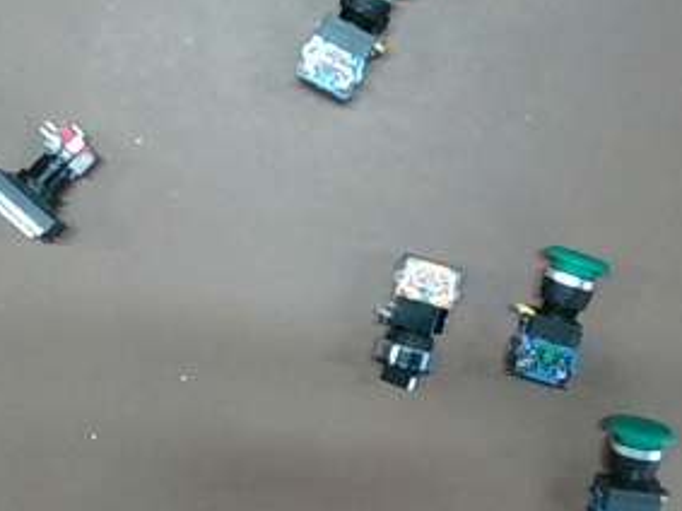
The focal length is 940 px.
In this picture, how far from the camera is the spot at (268, 87) in centimetres? Digits only.
55.4
From the spot at (622, 167), how far is the spot at (292, 425) in centimetres? Digits only.
25.1
Tell me how far into the scene the spot at (266, 497) sits, measured from the camera. Answer in centimetres. Digits only.
57.3
Along the viewing direction, how far away is the spot at (162, 169) in centimetres? Digits only.
55.7
Tell me the distance between the camera and the spot at (659, 449). Answer in centimetres. Digits only.
54.7
